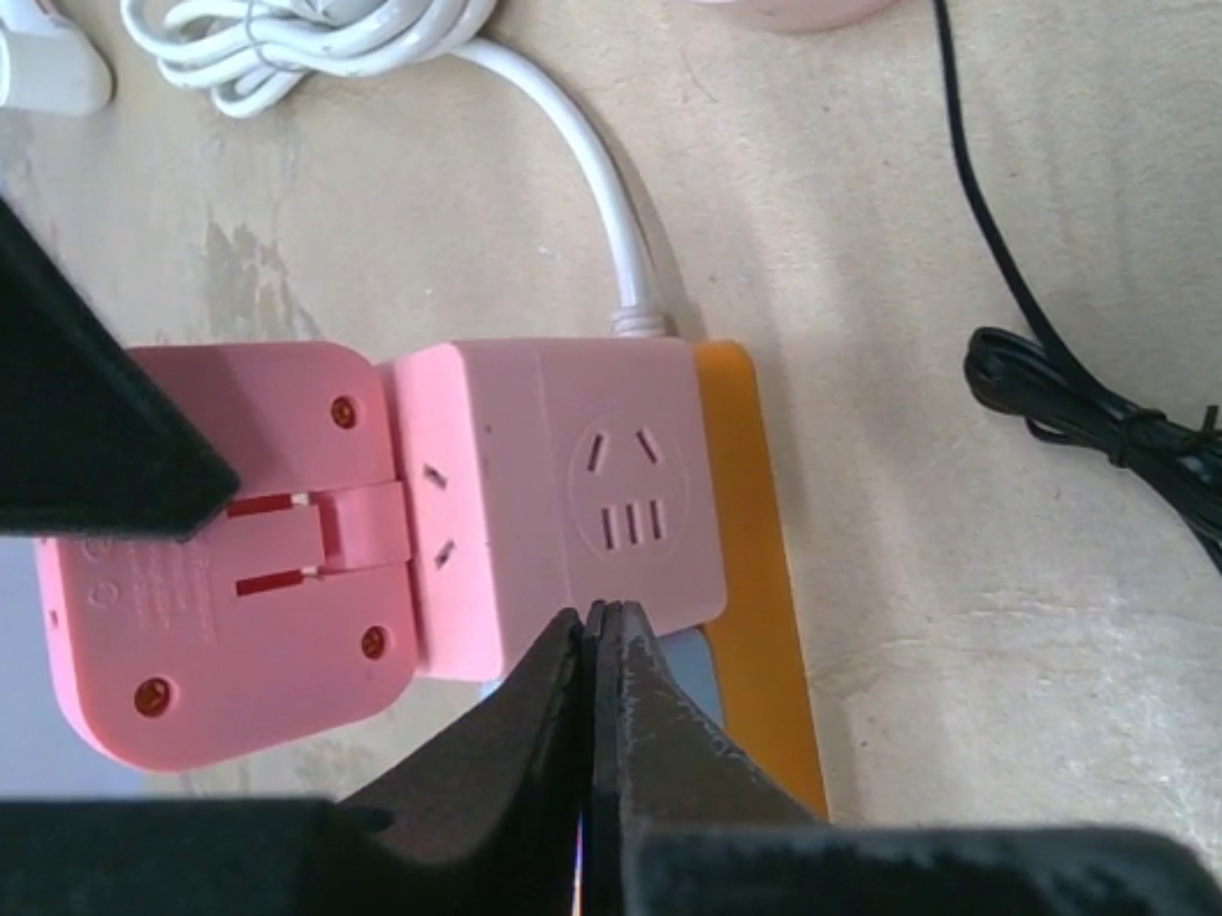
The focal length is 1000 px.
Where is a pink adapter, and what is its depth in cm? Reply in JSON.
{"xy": [478, 490], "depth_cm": 16.9}
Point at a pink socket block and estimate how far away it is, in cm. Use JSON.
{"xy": [548, 427], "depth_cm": 18.0}
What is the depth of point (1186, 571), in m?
0.176
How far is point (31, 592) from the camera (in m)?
0.608
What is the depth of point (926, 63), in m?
0.197
